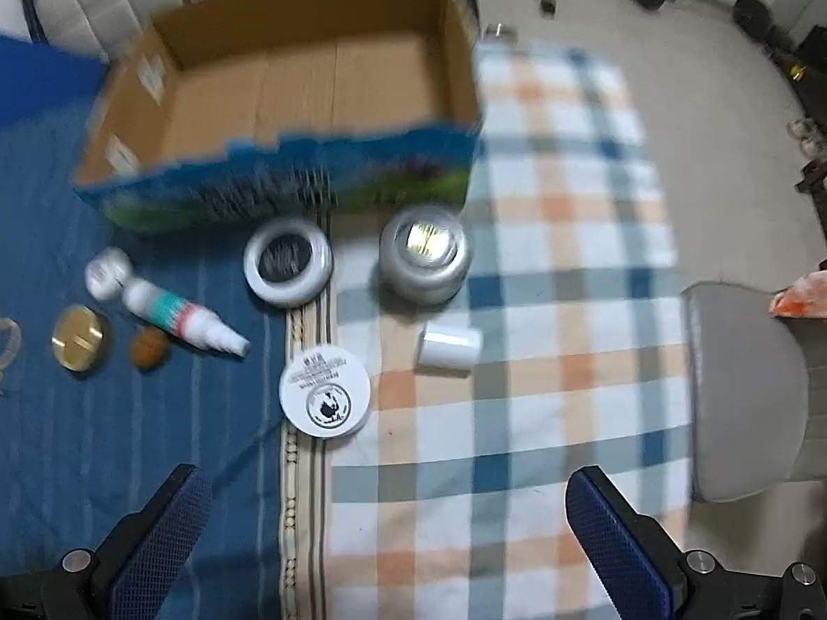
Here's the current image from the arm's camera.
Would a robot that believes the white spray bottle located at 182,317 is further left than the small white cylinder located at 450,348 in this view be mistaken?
no
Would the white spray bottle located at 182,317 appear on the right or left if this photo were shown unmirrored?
left
